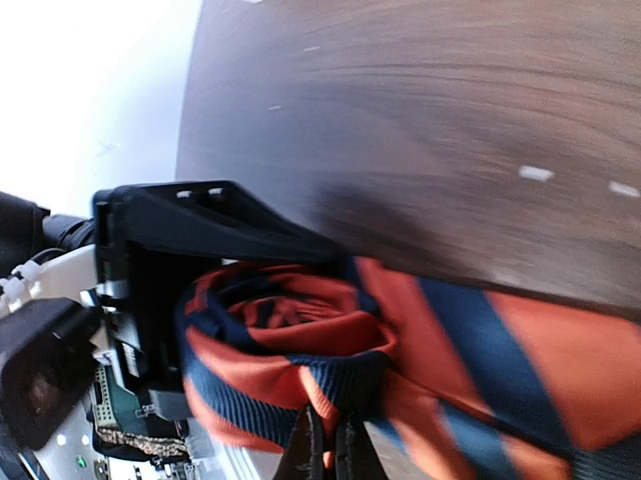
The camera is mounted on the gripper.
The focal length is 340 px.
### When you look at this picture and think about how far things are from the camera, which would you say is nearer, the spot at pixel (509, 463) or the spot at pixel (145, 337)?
spot at pixel (509, 463)

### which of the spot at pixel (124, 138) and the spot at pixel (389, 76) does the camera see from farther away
spot at pixel (124, 138)

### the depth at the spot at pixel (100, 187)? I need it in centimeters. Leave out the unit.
59.0

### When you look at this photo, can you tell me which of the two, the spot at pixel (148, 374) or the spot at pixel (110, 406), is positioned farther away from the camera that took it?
spot at pixel (110, 406)

